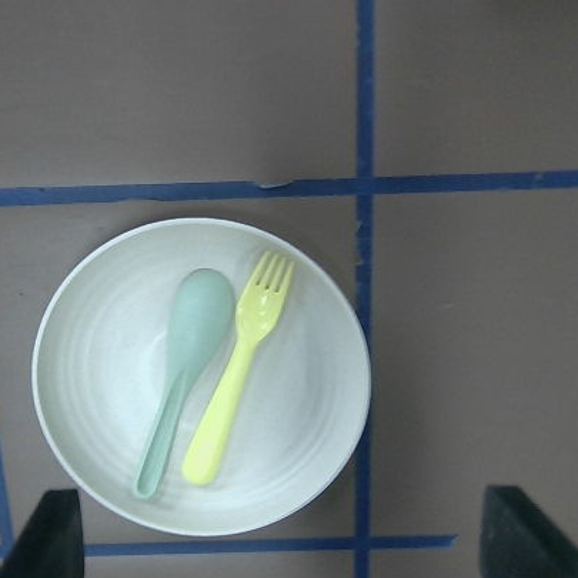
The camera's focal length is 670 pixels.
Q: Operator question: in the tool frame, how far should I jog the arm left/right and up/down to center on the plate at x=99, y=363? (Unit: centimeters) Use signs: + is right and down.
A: (-10.2, 3.0)
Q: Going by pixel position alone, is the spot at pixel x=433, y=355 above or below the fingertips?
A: above
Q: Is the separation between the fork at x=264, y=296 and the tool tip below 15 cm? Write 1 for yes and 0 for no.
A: 0
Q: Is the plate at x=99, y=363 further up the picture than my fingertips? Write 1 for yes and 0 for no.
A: 1
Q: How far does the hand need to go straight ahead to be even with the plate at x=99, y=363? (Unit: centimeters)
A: 26.0
